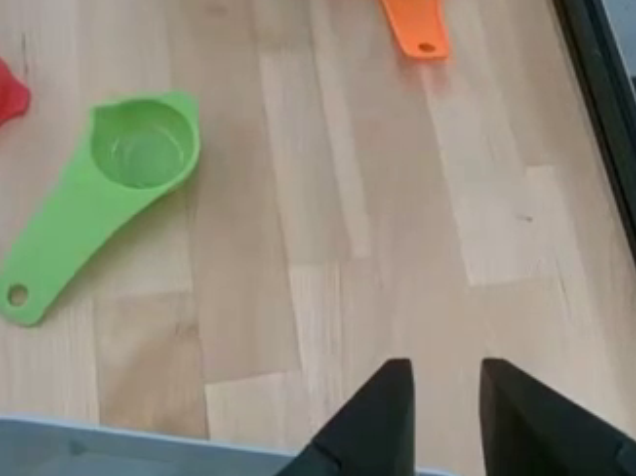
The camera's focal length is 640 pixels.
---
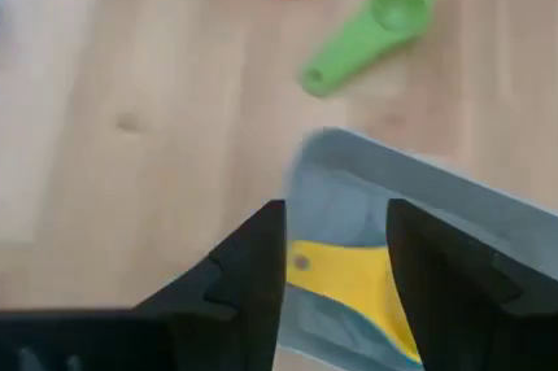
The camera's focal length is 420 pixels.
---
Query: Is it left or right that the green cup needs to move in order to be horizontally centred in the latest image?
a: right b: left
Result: b
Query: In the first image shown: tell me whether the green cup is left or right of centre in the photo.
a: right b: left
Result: b
